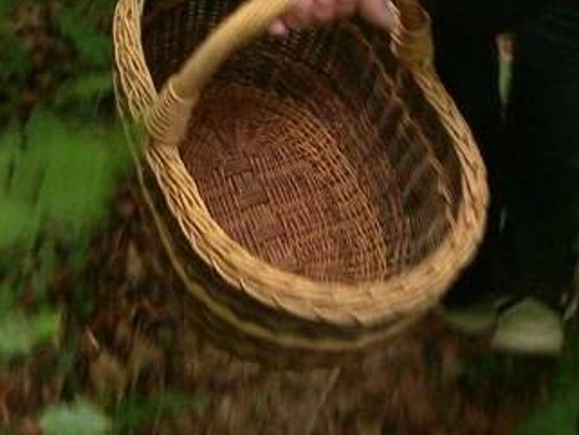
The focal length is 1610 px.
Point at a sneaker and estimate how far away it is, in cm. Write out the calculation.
Pixel: (531, 329)
Endpoints: (493, 334), (570, 314)
Span in pixels = √((570 - 493)² + (334 - 314)²) = 80 px
Real span ≈ 12.0 cm
Depth = focal length × real span / span in pixels = 1610 × 12.0 / 80 = 241.5 cm
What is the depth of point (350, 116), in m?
2.524
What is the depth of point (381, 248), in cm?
240.4
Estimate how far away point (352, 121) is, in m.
2.517
